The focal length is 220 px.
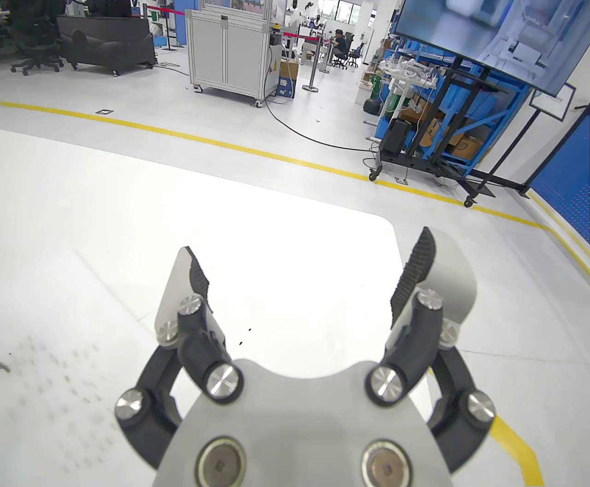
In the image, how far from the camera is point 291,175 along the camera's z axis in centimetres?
192.0

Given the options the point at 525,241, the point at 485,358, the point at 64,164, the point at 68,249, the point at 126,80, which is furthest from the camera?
the point at 126,80

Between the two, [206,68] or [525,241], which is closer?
[525,241]

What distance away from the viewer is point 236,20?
2297 millimetres

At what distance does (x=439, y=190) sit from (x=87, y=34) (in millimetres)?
4618

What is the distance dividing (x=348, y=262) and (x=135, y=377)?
0.953 ft

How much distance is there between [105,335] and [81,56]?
414.6 centimetres

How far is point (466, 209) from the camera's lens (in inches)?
79.40

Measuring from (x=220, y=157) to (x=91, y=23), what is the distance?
2.742 meters

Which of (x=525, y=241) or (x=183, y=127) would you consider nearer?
(x=525, y=241)

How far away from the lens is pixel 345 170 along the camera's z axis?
2163mm

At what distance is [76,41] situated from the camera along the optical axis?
232.3 centimetres

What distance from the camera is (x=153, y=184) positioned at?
0.396 meters

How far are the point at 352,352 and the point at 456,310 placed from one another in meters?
0.200

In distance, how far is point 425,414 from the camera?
219 millimetres

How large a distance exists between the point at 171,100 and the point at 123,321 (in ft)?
10.898

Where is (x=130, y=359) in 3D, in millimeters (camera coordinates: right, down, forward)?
(-167, 126, 205)

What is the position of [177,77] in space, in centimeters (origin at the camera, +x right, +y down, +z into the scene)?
(-195.8, -253.1, 340.1)

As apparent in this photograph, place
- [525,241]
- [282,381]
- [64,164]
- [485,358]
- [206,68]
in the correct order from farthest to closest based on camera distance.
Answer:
[206,68] > [525,241] > [485,358] > [64,164] > [282,381]

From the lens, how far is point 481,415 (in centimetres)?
5.6

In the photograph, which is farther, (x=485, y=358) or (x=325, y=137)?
(x=325, y=137)

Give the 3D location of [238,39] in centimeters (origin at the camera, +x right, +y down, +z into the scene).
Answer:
(-68.4, -222.4, 240.2)

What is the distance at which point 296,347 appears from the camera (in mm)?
242
